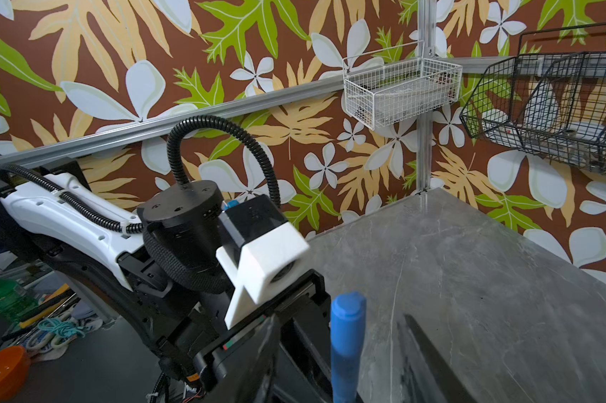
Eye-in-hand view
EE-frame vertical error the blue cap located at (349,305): 15 mm up
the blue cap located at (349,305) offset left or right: 5 mm to the right
